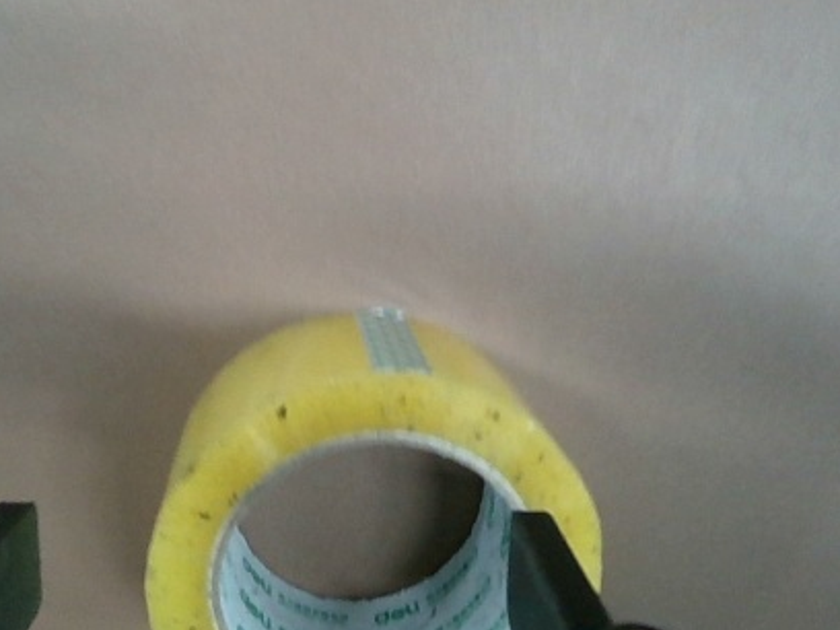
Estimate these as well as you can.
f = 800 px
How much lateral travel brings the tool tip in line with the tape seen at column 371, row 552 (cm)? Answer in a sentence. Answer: For the fingers to line up with the tape seen at column 371, row 552, the hand should shift 2.4 cm right.
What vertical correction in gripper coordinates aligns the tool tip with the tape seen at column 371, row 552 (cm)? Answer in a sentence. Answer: The up/down offset of the tape seen at column 371, row 552 from the tool axis, in gripper coordinates, is 3.3 cm down.
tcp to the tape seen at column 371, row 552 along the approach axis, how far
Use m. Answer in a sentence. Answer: The approach-axis offset between the TCP and the tape seen at column 371, row 552 is 0.068 m.
